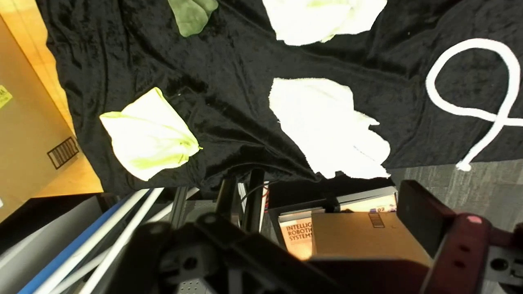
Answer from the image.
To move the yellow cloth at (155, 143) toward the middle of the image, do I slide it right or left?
right
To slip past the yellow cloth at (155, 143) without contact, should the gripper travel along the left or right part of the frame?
right
